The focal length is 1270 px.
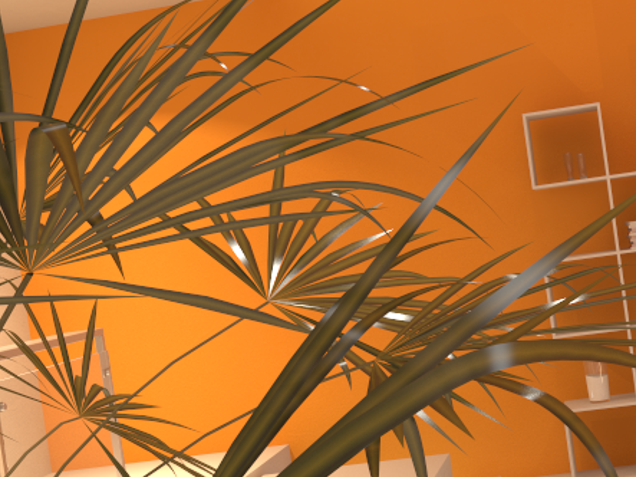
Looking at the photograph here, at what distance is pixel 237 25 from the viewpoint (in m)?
7.41

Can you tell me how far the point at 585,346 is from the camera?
0.89 meters

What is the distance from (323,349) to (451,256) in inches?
238

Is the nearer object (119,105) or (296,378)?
(296,378)

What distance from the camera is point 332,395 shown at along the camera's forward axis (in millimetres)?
7331

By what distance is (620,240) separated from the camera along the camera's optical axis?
6.95m

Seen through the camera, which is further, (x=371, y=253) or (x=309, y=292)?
(x=371, y=253)

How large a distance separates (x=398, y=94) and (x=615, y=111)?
5706 millimetres

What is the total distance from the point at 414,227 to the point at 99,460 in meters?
3.93

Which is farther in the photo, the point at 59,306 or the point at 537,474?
the point at 59,306

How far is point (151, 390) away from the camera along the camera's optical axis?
7.57m

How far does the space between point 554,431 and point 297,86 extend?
244 cm

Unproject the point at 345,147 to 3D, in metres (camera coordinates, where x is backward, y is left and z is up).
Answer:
(-7.28, -0.16, 0.52)

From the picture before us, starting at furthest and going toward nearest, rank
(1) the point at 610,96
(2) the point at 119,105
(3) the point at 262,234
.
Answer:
(3) the point at 262,234 > (1) the point at 610,96 > (2) the point at 119,105

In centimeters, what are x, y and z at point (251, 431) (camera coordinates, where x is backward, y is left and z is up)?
(-118, 6, -18)

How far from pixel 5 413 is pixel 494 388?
3.53m

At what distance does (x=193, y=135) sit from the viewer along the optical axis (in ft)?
24.5

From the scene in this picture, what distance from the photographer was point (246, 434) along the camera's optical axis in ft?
3.89

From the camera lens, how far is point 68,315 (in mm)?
7668

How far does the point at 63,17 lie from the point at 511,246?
2.86 meters

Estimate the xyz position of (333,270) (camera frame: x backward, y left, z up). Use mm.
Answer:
(-2886, -37, -73)

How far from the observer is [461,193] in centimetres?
714

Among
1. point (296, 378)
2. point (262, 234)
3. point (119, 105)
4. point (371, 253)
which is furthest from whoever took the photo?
point (262, 234)
